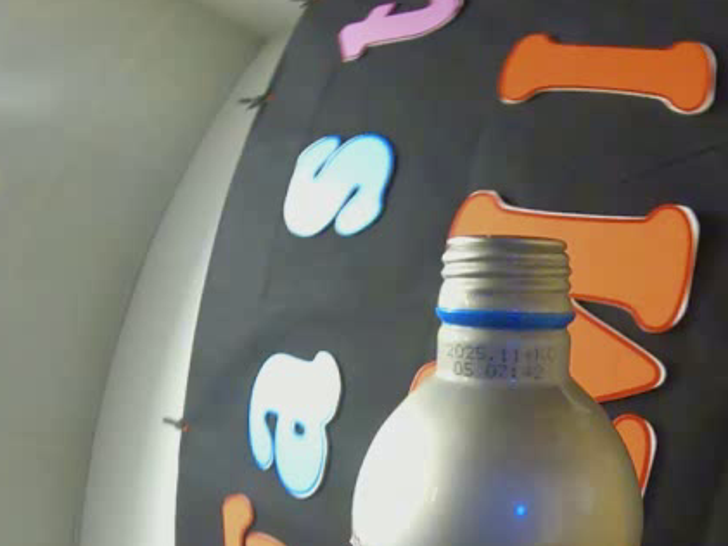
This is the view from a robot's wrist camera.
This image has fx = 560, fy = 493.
**Question:** Say the depth of the point at (593, 341). A rough figure will do. Say it as you would aloud.
**Answer:** fifty-one centimetres

**Question:** Depth estimate for the point at (120, 139), please. A rough figure will do. Say it as you would aloud.
**Answer:** one hundred seventy-eight centimetres

**Question:** So how far away from us is the point at (199, 529) in this picture? A rough figure will do. Say it as you would aloud.
**Answer:** ninety-five centimetres

